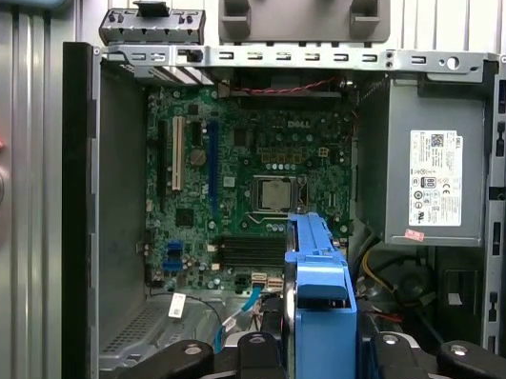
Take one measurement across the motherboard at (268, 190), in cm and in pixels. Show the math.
True span ≈ 24.1 cm
Opposite edges: (147, 186), (350, 194)
Span in the image = √((350 - 147)² + (194 - 186)²) = 203 px
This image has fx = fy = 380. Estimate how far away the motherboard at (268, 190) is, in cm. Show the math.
Distance = focal length × true span / span in the image = 380 × 24.1 / 203 = 45.1 cm
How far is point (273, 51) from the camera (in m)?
0.289
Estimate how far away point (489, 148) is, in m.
0.297
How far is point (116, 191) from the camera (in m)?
0.359
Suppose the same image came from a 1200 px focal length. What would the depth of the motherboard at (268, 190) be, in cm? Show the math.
Distance = focal length × true span / span in the image = 1200 × 24.1 / 203 = 142.5 cm
